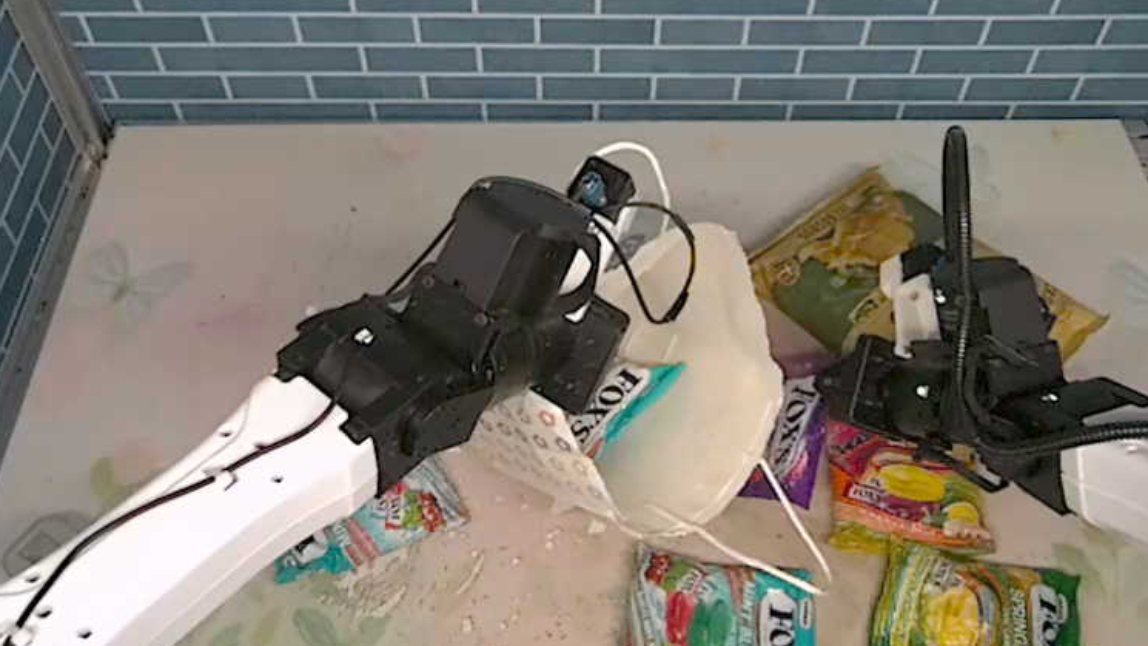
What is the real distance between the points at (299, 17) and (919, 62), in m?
0.65
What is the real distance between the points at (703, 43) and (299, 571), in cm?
65.1
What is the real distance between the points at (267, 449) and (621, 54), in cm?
78.4
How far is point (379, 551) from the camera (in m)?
0.91
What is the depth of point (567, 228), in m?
0.58
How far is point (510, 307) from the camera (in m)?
0.58
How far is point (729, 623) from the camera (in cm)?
85.6
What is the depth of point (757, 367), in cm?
86.3
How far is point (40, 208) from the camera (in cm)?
118.1
